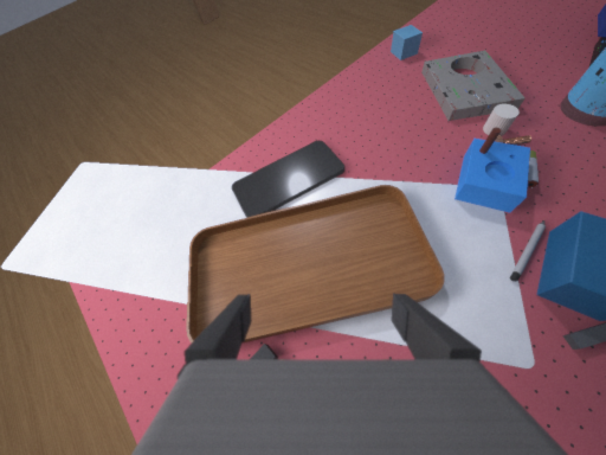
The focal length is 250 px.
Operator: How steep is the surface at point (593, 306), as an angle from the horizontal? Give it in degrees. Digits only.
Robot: 90
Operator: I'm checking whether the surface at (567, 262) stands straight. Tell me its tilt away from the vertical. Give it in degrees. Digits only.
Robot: 1
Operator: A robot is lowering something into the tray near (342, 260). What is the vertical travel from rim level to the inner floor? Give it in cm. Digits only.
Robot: 1.7
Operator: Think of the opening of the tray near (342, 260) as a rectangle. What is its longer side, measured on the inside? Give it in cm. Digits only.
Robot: 27.0
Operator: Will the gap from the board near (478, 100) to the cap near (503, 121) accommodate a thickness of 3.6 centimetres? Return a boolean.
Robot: False
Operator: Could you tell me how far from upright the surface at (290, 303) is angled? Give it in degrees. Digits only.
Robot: 90
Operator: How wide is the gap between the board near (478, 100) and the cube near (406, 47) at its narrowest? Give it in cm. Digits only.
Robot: 5.2
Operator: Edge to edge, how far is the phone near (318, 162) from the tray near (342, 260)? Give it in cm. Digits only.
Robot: 0.5
